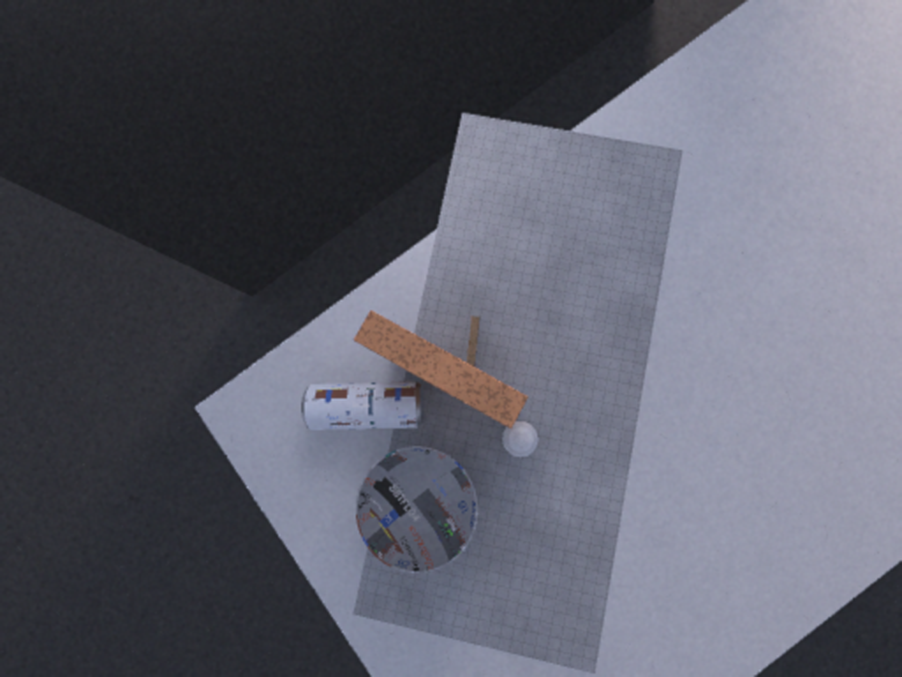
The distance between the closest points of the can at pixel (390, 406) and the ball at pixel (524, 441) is 3.7 inches.
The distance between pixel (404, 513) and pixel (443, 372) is 10.1 inches.
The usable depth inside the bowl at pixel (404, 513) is 1.6 inches.
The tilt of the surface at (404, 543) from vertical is 48 degrees.
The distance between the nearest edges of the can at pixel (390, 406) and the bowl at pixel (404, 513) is 0.8 inches.
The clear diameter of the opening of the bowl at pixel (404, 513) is 5.2 inches.
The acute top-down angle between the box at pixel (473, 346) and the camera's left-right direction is 84 degrees.
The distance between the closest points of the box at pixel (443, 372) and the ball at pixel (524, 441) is 0.3 inches.
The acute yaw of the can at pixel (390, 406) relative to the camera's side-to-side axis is 1 degree.
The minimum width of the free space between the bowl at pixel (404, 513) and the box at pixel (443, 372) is 2.4 inches.
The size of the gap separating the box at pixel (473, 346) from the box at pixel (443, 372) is 0.3 inches.
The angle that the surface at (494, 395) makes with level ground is 0 degrees.
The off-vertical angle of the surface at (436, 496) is 90 degrees.
